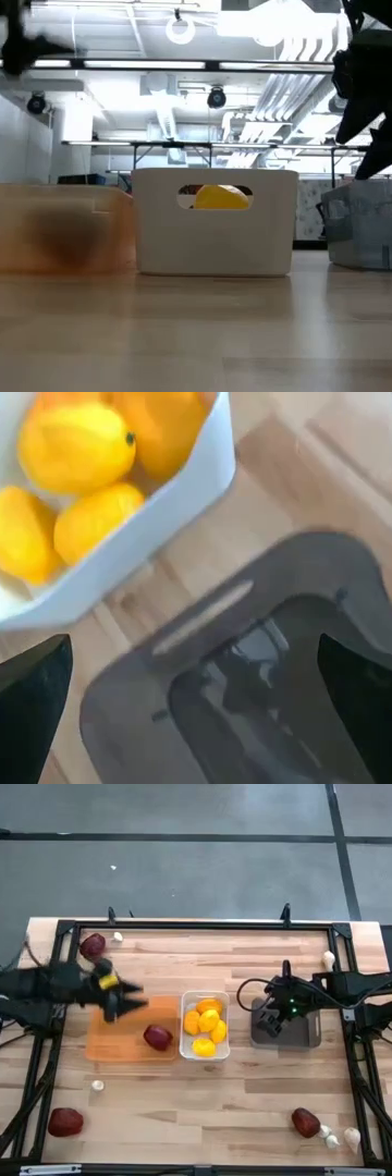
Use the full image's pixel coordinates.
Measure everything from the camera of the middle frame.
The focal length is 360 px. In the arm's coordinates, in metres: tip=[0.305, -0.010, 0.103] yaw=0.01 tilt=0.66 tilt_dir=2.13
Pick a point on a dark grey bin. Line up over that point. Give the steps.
Dark grey bin: at (249, 676)
Going straight down, the gripper lands at: (259, 653)
Offset right in the image: about -0.006 m
Offset up in the image: about -0.014 m
Image right, in the arm's axes = (cos(yaw), sin(yaw)) = (cos(0.01), sin(0.01)) = (1.000, 0.010)
Image up, in the arm's axes = (-sin(yaw), cos(yaw)) = (-0.010, 1.000)
Move = offset right * image right + offset up * image up = -0.006 * (1.000, 0.010) + (-0.014) * (-0.010, 1.000) = (-0.006, -0.014) m
Target = tip + move = (0.305, -0.010) + (-0.006, -0.014) = (0.299, -0.024) m
Distance to move = sqrt((-0.006)^2 + (-0.014)^2) = 0.015 m
Lined up before the move (within 0.02 m)? 0.015 < 0.02, so yes
